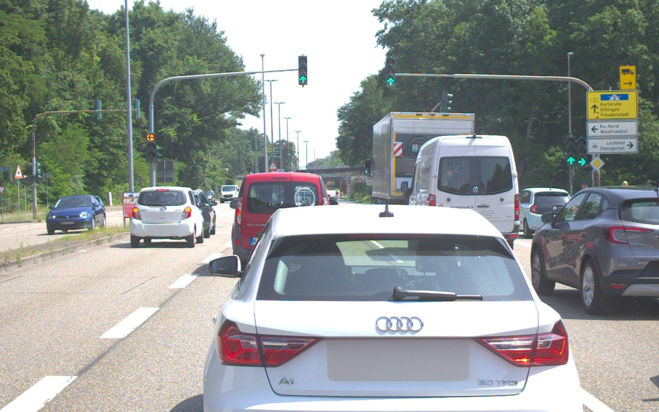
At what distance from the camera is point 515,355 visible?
4.90m

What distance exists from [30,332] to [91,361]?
234cm

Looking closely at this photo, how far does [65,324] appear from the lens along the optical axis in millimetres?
13072

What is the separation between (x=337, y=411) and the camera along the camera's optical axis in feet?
15.9

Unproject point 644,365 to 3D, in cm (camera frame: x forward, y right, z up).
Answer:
(1034, 274, -138)

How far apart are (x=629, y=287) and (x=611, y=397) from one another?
16.7 ft

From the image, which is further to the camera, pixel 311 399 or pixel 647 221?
pixel 647 221

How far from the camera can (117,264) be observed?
22817 mm

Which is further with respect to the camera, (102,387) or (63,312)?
(63,312)

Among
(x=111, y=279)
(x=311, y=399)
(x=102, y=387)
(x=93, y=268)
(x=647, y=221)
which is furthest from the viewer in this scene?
(x=93, y=268)

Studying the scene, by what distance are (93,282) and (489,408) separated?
14474 mm

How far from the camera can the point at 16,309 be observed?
579 inches

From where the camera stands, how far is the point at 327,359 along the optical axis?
4.90 m

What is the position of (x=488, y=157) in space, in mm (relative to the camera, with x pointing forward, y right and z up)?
(24771, 3311, 1019)

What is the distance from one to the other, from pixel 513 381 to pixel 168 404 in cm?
401

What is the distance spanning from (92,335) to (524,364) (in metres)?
7.91

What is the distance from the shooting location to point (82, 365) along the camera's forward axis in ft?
32.9

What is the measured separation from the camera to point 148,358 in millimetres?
10587

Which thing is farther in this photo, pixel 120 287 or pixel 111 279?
pixel 111 279

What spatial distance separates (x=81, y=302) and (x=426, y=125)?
21968 mm

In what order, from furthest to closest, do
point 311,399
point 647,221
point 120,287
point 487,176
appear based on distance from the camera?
point 487,176 → point 120,287 → point 647,221 → point 311,399

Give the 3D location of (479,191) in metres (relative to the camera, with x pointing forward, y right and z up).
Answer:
(24.60, 3.12, 0.29)

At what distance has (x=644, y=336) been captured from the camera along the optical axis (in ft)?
41.0
